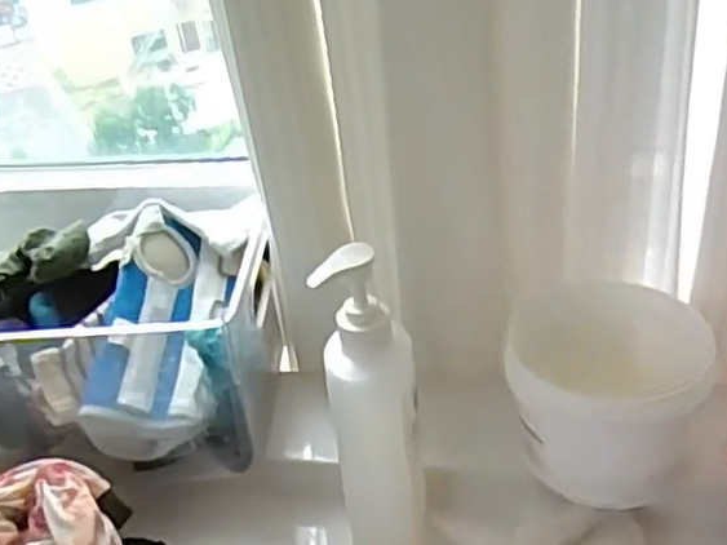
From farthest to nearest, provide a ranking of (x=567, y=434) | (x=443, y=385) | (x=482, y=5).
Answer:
(x=443, y=385) > (x=567, y=434) > (x=482, y=5)

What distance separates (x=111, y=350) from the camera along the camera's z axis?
2.045ft

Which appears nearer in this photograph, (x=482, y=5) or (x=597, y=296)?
(x=482, y=5)

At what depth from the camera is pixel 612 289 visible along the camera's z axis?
599 mm

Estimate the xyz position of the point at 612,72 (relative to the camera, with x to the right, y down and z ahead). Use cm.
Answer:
(14.2, -11.3, 48.5)

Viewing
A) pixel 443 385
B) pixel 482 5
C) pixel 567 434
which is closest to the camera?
pixel 482 5

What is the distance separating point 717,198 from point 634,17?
0.508ft

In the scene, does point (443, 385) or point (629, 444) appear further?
point (443, 385)

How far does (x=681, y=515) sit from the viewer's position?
573 mm

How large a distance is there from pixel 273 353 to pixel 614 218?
0.998 ft

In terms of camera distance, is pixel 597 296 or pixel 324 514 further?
pixel 324 514

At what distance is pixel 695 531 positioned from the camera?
1.872 feet

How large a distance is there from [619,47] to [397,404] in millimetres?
240

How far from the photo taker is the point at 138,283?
0.661 m

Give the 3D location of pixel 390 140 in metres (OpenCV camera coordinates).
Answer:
(0.018, -0.085, 0.551)

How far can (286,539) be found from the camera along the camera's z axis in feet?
2.272

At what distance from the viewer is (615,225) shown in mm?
569

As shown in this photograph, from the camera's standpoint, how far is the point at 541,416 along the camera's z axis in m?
0.566

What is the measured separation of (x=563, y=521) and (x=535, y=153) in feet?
0.785

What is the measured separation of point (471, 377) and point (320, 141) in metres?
0.230

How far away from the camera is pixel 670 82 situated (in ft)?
1.641

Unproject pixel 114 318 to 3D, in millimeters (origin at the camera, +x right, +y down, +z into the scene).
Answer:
(-185, 34, 639)

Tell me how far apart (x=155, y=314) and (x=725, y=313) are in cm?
41.2
